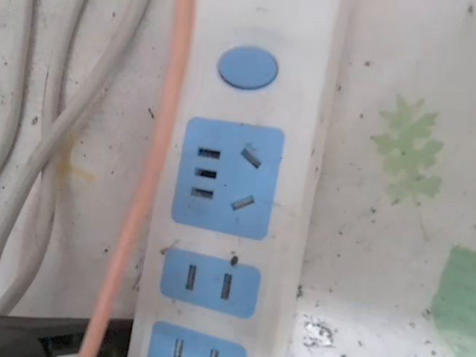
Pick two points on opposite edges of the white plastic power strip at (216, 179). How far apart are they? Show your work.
Real size ≈ 5.0 cm
Edges: (165, 170), (313, 197)
Size in pixels = √((313 - 165)² + (197 - 170)²) = 150 px
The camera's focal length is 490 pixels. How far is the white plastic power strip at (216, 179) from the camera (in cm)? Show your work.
Depth = focal length × real size / size in pixels = 490 × 5.0 / 150 = 16.3 cm
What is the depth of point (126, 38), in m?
0.204
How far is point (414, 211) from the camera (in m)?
0.170
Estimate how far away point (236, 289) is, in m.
0.161
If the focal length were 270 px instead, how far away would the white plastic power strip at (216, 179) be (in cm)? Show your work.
Depth = focal length × real size / size in pixels = 270 × 5.0 / 150 = 9.0 cm
